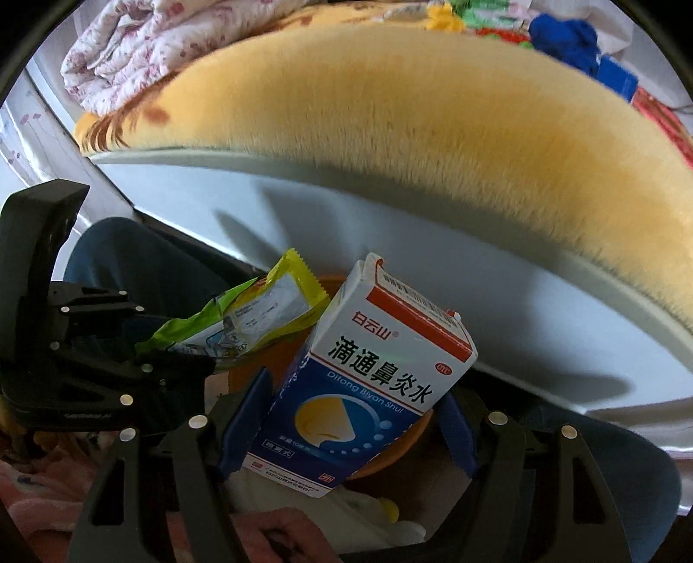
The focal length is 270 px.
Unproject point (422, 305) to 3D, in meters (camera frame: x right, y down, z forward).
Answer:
(0.026, 0.002, 0.090)

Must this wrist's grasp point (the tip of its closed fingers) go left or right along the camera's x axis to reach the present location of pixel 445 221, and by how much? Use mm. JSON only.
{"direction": "right", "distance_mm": 51}

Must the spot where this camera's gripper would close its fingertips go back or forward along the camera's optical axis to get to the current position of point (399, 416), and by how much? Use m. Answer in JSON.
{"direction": "back", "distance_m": 0.035}

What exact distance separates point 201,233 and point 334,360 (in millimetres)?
648

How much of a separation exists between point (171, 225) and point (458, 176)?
2.917 feet

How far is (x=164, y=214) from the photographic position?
0.635 m

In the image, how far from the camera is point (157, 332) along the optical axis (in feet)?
0.473

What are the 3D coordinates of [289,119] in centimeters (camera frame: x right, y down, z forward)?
(-3.1, -9.4, 11.3)

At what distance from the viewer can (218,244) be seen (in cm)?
58.4

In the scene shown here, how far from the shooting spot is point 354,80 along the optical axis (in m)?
0.090

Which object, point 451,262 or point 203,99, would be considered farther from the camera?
point 451,262

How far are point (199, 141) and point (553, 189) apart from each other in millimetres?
216

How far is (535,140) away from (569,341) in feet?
0.728

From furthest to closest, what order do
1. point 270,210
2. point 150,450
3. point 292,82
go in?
point 270,210
point 292,82
point 150,450

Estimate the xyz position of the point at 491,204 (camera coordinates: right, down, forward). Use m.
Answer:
(0.060, -0.041, 0.096)

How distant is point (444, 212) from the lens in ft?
0.413

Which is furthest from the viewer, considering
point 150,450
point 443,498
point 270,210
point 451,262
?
point 443,498

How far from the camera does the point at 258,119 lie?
11.9 centimetres

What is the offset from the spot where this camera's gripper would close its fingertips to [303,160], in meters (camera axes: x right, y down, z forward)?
(-0.026, -0.115, 0.004)

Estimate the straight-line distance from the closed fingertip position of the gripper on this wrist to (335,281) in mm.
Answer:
194

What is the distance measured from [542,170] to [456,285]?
170 mm

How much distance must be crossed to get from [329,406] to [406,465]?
0.457 m

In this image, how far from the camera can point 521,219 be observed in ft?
0.302

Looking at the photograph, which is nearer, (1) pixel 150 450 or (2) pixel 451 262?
(1) pixel 150 450

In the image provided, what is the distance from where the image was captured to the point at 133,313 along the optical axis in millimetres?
139

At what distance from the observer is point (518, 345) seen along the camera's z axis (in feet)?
0.886

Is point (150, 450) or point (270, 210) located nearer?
point (150, 450)
